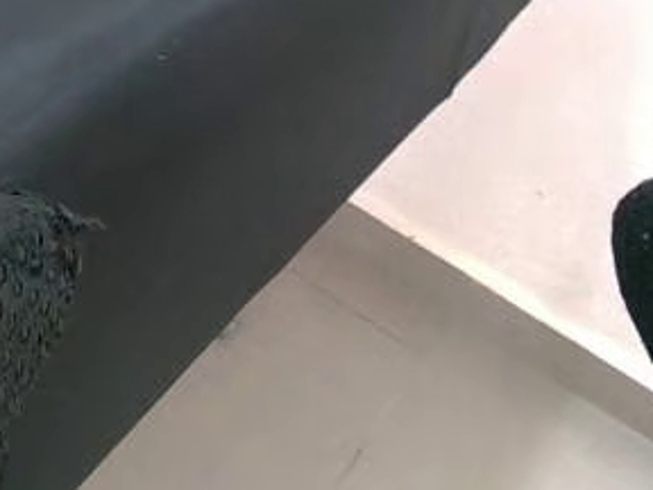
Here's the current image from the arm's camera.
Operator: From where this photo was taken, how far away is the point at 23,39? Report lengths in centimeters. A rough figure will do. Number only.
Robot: 18
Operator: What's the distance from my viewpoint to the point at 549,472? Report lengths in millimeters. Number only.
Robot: 947
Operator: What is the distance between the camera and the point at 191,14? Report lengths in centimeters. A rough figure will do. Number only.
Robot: 20
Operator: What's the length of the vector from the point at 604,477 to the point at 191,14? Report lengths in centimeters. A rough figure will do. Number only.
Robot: 87
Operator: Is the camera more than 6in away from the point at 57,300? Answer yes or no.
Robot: No
